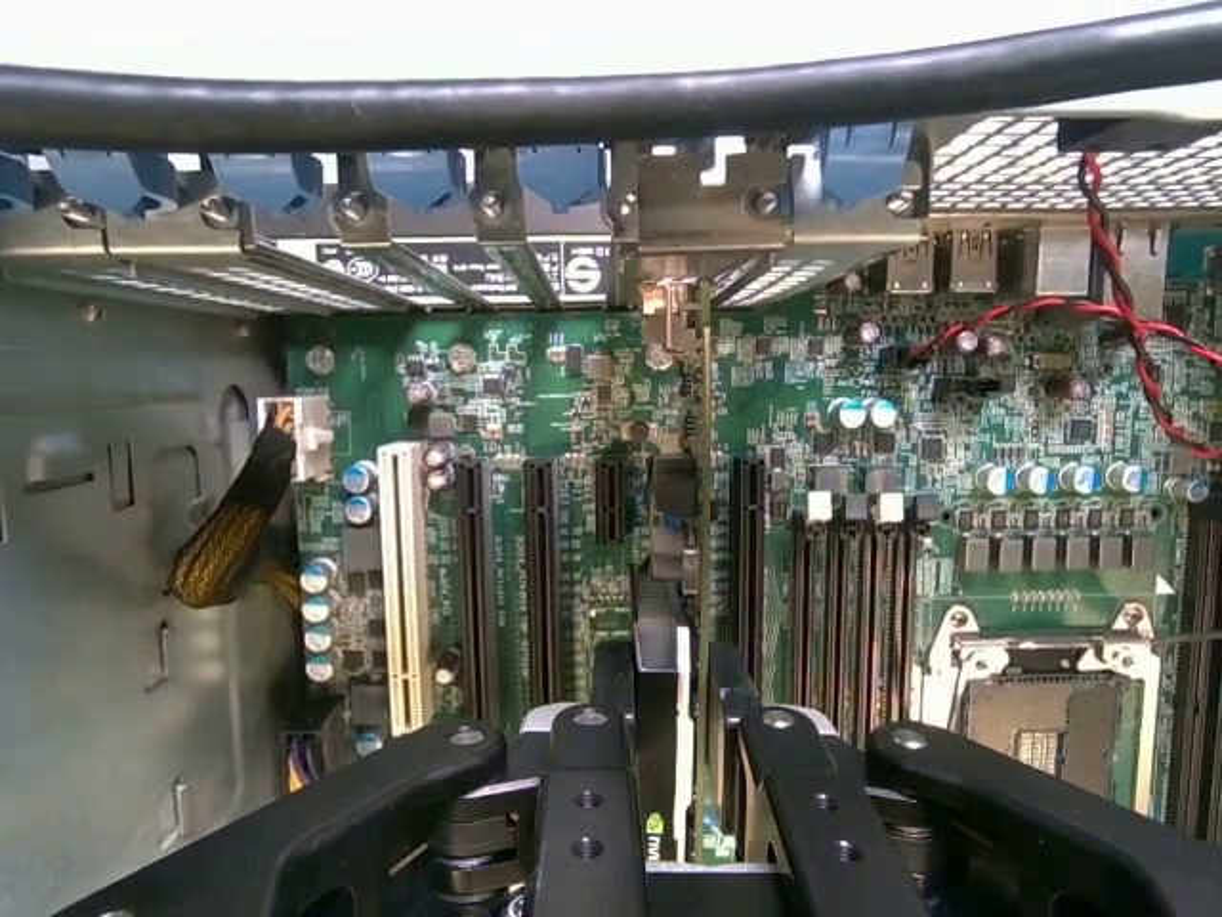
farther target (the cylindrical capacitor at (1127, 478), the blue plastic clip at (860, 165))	cylindrical capacitor
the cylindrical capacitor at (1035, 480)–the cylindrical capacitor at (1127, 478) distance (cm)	2.8
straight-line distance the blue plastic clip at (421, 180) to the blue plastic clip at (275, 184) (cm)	1.9
